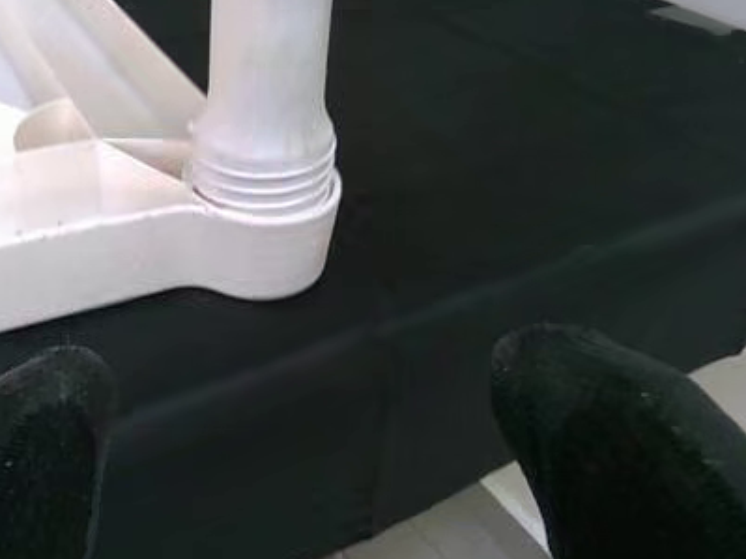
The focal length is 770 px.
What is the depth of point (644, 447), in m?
0.072
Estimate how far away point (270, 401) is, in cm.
23.9
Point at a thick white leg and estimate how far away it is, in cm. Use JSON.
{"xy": [262, 161], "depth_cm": 23.4}
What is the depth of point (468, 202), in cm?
32.9
